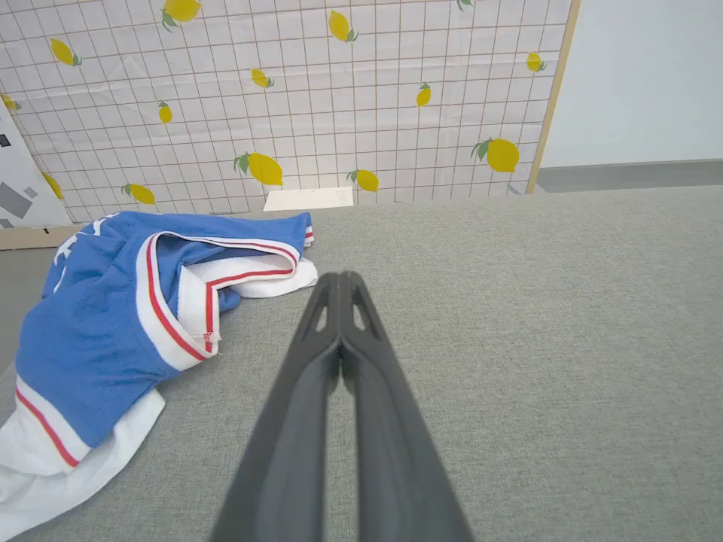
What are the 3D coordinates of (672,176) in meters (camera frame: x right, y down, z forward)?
(0.921, -0.282, 1.148)

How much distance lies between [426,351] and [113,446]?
0.209m

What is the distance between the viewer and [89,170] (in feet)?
2.743

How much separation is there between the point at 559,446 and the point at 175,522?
0.689 ft

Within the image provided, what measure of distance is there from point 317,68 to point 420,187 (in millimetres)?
362

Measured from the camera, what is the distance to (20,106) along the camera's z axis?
0.725 meters

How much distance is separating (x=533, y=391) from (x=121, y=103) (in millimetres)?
918

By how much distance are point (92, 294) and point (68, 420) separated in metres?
0.078

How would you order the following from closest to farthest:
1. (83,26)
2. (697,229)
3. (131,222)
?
(131,222), (697,229), (83,26)

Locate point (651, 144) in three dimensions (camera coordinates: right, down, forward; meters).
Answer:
(0.813, -0.358, 1.083)

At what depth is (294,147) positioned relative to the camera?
841 millimetres

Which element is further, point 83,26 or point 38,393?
point 83,26

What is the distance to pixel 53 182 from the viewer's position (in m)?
0.846

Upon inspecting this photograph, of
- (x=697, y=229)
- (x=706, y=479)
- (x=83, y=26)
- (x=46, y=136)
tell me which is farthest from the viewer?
(x=46, y=136)

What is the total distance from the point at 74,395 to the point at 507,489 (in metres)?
0.250

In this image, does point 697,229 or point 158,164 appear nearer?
point 697,229

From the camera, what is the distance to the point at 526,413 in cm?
22.7

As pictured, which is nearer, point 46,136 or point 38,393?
point 38,393

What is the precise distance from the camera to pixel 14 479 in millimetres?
191

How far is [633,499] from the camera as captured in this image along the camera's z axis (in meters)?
0.192

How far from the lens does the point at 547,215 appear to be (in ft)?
1.301

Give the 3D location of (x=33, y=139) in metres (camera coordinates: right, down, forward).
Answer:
(-0.764, -0.307, 0.774)

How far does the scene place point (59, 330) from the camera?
0.707 feet
